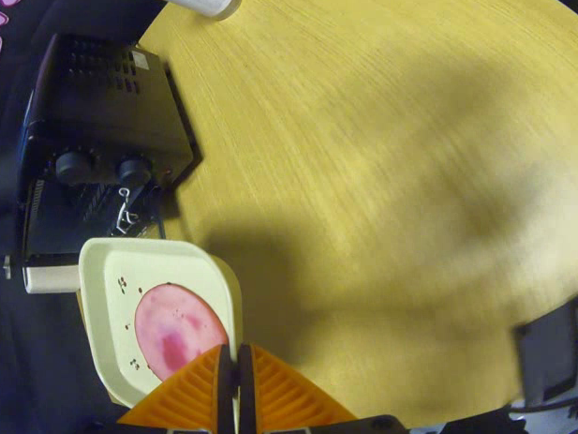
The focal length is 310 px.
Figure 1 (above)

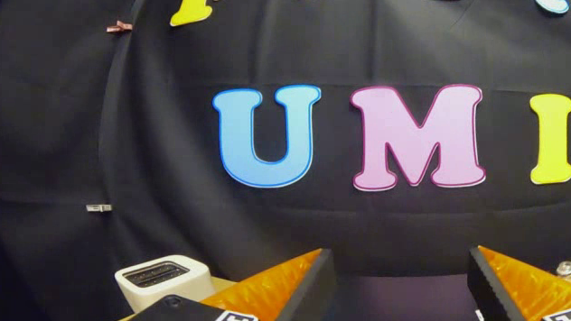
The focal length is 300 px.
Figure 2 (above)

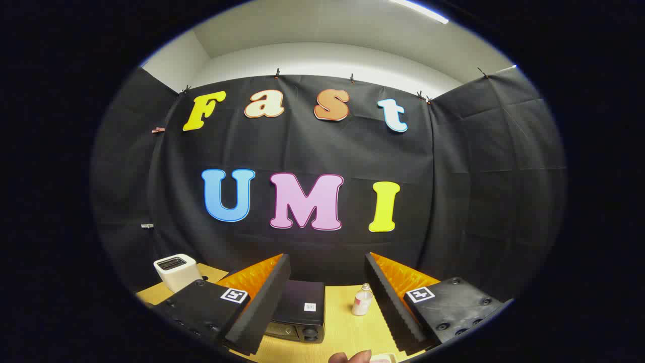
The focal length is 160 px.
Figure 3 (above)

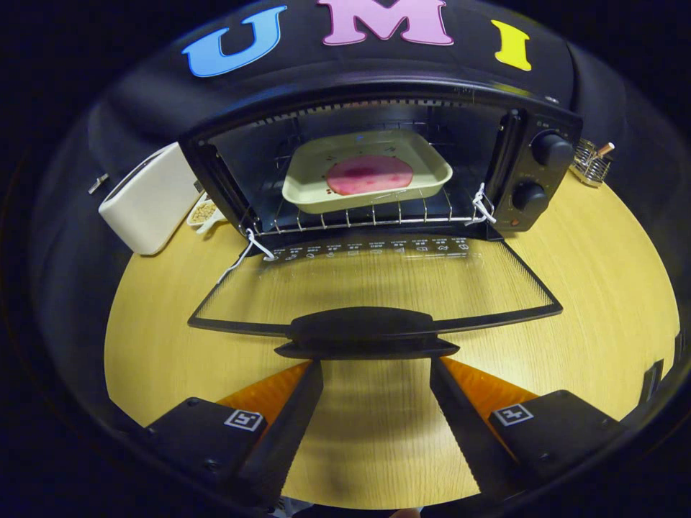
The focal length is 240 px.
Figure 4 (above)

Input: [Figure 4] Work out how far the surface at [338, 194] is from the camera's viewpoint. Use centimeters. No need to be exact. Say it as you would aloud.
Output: eighteen centimetres
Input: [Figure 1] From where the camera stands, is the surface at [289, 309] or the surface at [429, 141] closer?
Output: the surface at [429, 141]
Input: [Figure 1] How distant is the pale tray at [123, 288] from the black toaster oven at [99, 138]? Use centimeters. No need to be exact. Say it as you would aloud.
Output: fifteen centimetres
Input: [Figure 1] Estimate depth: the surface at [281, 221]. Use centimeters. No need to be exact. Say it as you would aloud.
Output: twenty-seven centimetres
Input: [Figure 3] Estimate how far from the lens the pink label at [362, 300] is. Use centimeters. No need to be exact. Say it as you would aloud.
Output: forty-one centimetres
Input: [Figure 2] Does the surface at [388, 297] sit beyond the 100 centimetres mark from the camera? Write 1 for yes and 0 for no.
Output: 0
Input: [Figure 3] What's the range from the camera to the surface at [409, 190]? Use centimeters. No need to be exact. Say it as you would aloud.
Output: eighty-eight centimetres
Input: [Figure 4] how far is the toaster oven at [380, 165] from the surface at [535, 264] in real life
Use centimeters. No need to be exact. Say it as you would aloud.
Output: twenty centimetres
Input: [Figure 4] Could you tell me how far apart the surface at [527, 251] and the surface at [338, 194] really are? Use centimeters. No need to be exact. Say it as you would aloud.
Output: twenty-one centimetres
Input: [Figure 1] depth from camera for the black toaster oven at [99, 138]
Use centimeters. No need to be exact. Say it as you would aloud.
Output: twenty-two centimetres
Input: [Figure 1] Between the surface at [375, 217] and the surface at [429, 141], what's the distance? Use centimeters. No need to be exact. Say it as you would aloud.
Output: seven centimetres
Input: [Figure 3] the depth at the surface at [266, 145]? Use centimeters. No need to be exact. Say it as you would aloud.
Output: seventy-nine centimetres
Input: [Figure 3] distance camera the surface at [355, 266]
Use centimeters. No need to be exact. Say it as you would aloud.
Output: eighty-one centimetres
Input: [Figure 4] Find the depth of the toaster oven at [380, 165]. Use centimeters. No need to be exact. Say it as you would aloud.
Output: twenty centimetres
